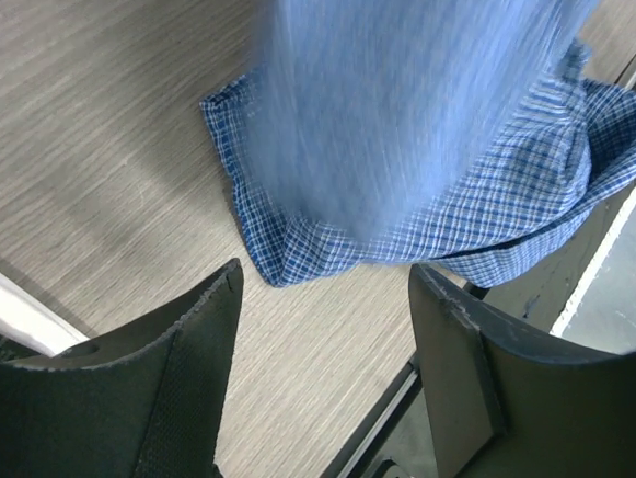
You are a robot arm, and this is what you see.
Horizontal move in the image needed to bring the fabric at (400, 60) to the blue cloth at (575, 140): right.
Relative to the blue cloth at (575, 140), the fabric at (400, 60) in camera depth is closer.
